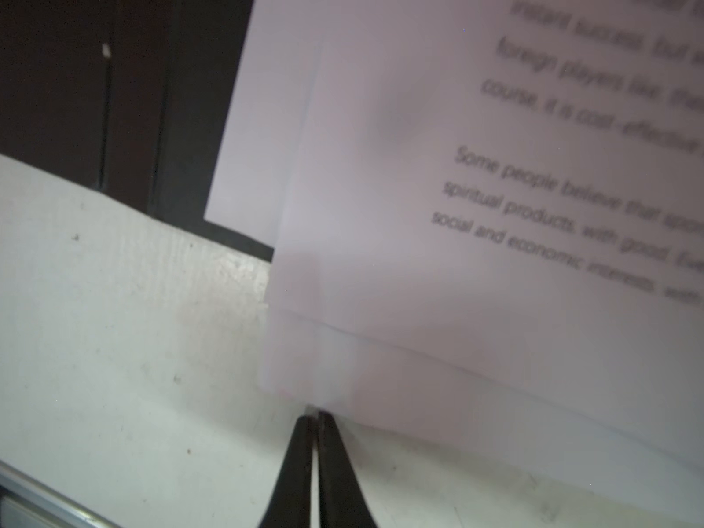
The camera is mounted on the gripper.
| white table in frame | Yes. |
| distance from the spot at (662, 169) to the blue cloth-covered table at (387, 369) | Blue cloth-covered table not visible. |
| 3D distance between the spot at (470, 261) and the spot at (115, 166) | 10 cm. |
| spatial distance the spot at (633, 416) to the spot at (589, 270) | 4 cm. |
